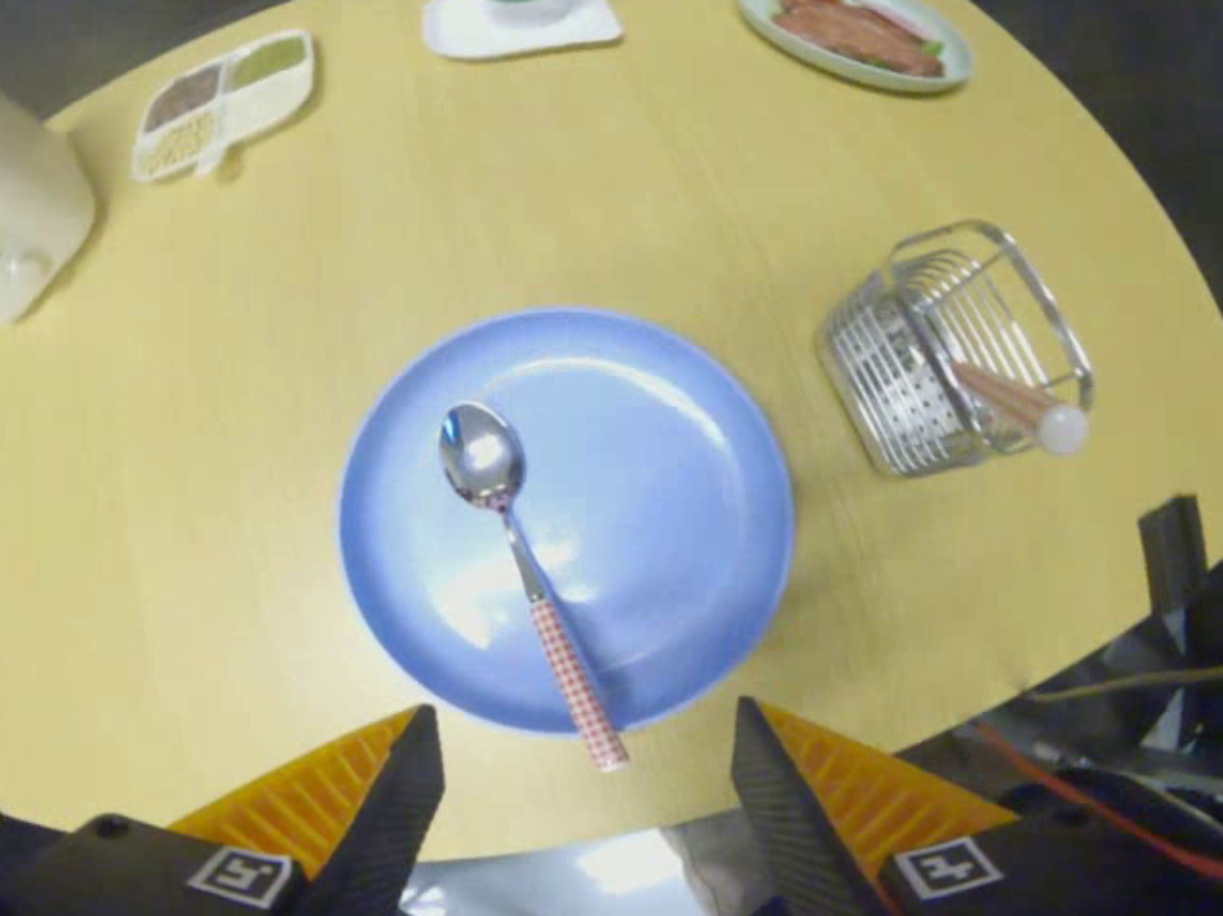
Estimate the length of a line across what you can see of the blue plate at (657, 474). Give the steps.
True size ≈ 19.2 cm
Edge pixels: (340, 520), (792, 520)
Size in the image = 792 − 340 = 452 px
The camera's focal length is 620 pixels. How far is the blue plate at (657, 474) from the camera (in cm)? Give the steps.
Distance from the camera = focal length × true size ÷ size in the image = 620 × 19.2 ÷ 452 = 26.3 cm
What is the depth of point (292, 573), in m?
0.27
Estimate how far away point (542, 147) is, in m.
0.31
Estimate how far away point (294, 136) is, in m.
0.32
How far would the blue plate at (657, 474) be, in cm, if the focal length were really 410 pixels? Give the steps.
Distance from the camera = focal length × true size ÷ size in the image = 410 × 19.2 ÷ 452 = 17.4 cm
